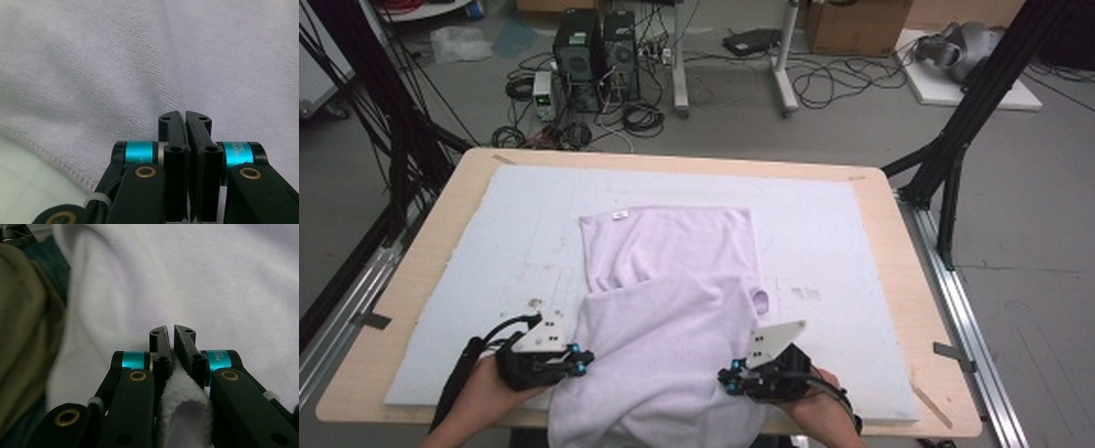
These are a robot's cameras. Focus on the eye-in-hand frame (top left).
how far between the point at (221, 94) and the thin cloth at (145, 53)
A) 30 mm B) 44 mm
B
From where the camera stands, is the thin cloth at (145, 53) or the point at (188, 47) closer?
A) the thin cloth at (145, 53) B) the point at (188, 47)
A
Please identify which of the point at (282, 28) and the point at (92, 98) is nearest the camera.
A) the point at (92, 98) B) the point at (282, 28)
A
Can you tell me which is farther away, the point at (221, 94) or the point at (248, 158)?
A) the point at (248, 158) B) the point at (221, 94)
B
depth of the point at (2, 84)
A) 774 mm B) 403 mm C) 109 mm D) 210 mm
C
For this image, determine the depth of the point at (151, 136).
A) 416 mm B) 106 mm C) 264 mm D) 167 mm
B
